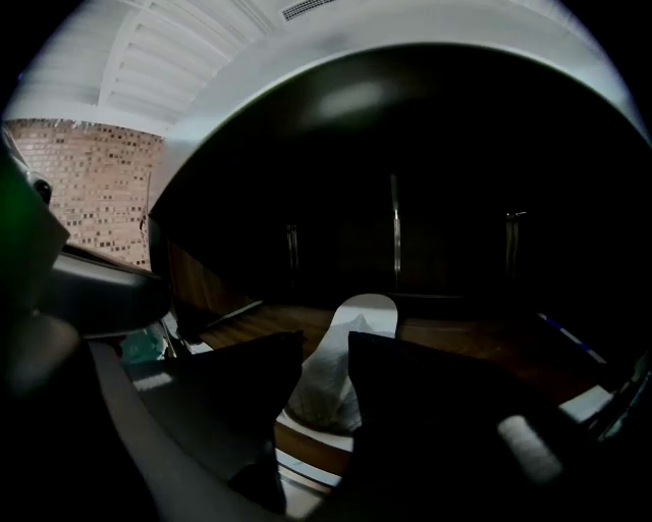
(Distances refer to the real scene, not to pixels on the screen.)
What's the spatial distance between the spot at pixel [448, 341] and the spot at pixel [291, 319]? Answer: Around 30.0 cm.
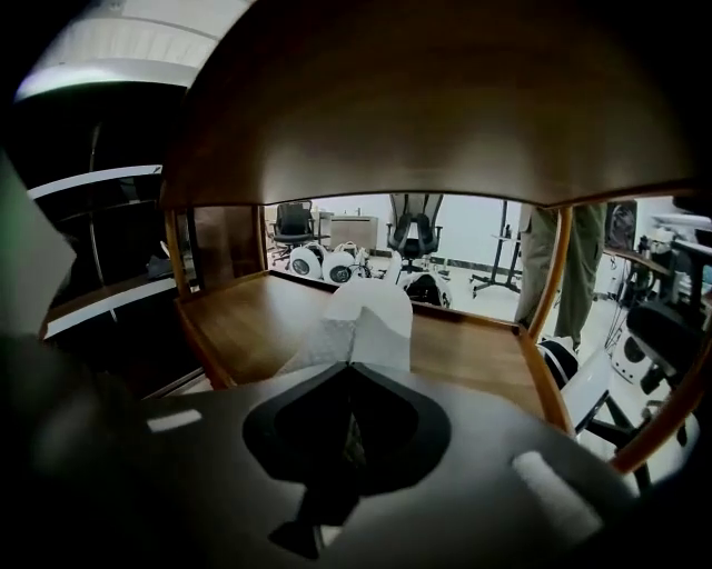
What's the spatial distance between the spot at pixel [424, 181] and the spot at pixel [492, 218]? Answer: Around 306.2 cm.
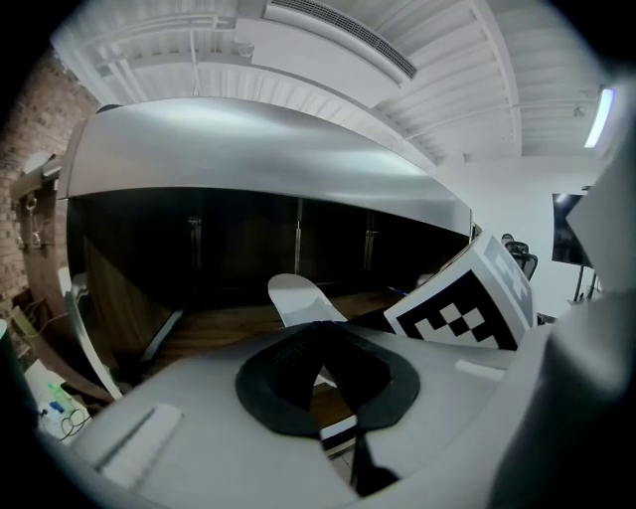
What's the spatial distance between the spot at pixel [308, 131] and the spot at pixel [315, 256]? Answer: Around 51.9 cm.
